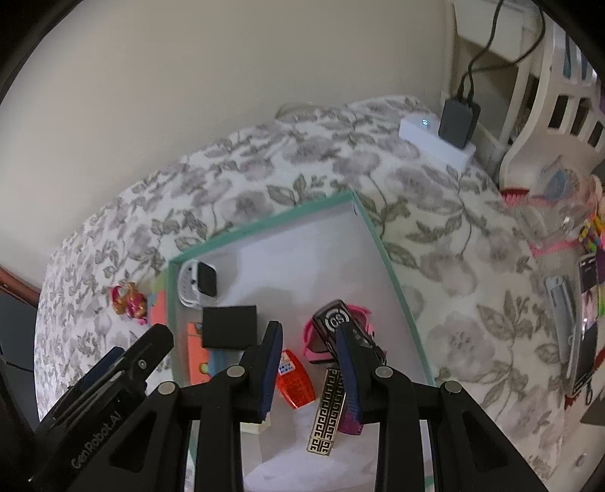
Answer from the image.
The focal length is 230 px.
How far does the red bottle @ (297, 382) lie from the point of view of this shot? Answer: 179 millimetres
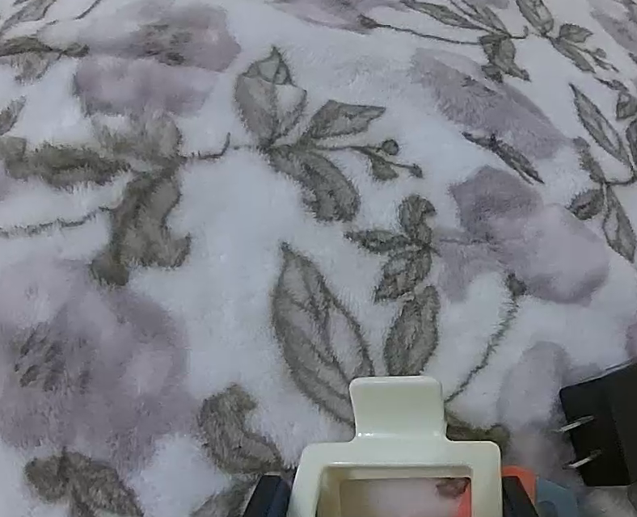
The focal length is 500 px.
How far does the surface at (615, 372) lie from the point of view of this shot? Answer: 137 millimetres
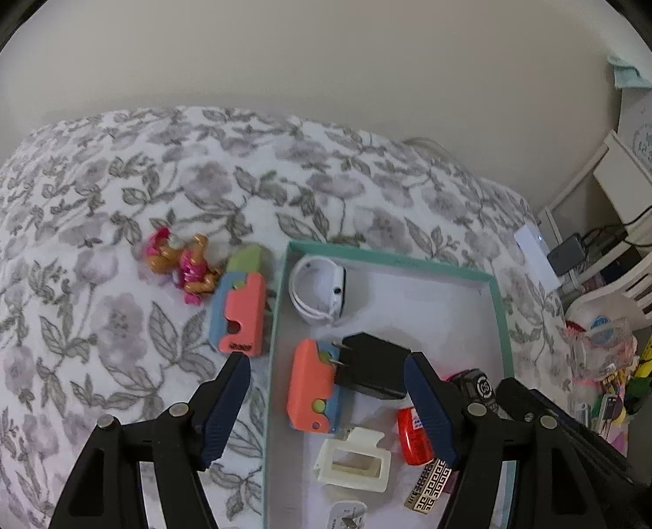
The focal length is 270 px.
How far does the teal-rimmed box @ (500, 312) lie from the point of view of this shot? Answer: 245 millimetres
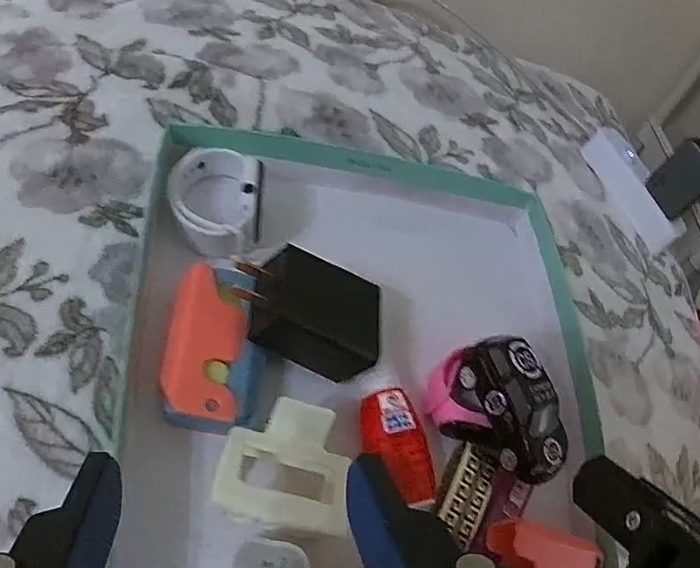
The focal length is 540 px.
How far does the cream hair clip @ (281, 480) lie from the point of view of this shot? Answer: 190 millimetres
